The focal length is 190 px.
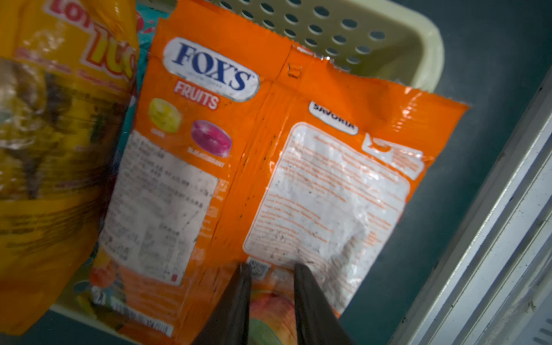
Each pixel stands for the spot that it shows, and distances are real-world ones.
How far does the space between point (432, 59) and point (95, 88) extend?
146mm

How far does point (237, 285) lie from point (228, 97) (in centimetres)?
7.1

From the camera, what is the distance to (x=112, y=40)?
8.6 cm

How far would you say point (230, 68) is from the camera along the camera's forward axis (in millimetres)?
78

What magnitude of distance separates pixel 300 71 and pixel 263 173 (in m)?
0.043

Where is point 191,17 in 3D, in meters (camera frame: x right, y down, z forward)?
(-0.032, -0.056, 0.077)

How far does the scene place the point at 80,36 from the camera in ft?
0.245

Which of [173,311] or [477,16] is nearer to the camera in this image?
[173,311]

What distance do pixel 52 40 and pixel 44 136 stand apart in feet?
0.109

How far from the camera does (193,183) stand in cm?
8.2

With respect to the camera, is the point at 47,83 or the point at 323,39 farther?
the point at 323,39

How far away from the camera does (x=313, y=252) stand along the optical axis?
0.088m

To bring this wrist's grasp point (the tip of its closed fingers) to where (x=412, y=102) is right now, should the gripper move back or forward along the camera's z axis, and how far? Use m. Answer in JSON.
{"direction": "back", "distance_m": 0.020}

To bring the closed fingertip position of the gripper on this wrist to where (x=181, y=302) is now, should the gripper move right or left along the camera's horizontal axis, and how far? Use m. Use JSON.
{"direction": "left", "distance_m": 0.043}

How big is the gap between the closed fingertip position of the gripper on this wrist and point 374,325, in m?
0.181

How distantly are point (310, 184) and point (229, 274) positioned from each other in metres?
0.054

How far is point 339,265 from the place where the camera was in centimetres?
8.7

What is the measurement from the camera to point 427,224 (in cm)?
17.9

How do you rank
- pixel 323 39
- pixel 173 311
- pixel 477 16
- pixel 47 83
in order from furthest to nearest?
pixel 477 16, pixel 323 39, pixel 173 311, pixel 47 83

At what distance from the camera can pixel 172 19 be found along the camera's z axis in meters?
0.078

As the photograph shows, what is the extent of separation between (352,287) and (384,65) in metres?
0.108

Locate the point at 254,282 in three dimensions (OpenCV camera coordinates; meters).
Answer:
(-0.009, 0.051, 0.090)

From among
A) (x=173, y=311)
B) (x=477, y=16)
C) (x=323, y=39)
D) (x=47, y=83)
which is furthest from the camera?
(x=477, y=16)

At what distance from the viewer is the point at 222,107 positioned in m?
0.078

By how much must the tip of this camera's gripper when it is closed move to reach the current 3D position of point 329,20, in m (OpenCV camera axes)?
(0.028, -0.119, 0.001)

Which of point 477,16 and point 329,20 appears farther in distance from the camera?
point 477,16

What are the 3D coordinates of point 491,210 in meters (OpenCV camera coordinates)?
(0.196, 0.037, 0.173)
